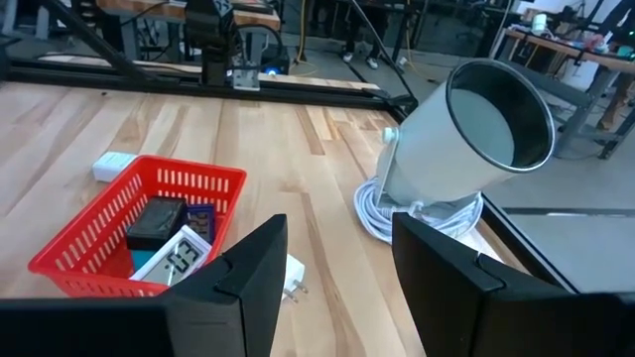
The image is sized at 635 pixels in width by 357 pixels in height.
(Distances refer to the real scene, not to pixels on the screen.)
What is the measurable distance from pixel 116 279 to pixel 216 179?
0.474ft

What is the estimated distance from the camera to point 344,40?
442.3 cm

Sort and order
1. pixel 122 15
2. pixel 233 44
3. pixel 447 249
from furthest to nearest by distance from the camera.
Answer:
1. pixel 122 15
2. pixel 233 44
3. pixel 447 249

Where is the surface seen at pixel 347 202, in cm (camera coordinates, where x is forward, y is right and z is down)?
(41.8, 4.1, 3.5)

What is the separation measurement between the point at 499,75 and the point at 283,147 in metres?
0.31

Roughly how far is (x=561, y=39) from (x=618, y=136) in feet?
3.43

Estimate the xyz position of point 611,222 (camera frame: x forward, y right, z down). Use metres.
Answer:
(2.118, 1.957, 0.314)

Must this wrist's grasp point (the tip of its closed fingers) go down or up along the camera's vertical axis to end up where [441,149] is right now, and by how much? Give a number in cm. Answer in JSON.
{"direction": "up", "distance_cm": 4.1}

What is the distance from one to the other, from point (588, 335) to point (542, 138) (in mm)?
305

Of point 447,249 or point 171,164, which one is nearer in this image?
point 447,249

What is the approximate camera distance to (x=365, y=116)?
67.9 centimetres

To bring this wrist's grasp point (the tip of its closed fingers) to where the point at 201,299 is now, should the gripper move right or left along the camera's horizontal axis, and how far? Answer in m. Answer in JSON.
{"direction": "left", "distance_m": 0.031}

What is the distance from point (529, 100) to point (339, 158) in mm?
270

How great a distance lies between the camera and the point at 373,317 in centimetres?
28.4

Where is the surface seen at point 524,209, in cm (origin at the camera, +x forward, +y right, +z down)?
(206.8, 134.3, 22.2)

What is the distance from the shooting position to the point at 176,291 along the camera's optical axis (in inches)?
2.38

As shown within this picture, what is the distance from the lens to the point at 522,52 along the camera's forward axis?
10.944ft

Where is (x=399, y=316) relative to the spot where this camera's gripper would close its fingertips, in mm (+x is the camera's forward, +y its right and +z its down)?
(179, 64, 108)

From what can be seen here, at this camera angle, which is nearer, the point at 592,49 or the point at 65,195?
the point at 65,195

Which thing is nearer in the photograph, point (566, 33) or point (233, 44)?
point (233, 44)

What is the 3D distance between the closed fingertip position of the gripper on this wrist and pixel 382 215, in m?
0.27

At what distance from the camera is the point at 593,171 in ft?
9.10

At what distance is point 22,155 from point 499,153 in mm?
547

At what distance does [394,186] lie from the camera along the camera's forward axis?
0.36m

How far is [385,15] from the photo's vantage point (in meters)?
4.01

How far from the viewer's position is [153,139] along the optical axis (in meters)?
0.47

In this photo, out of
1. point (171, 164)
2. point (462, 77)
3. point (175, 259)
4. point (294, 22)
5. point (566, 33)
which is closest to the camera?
point (175, 259)
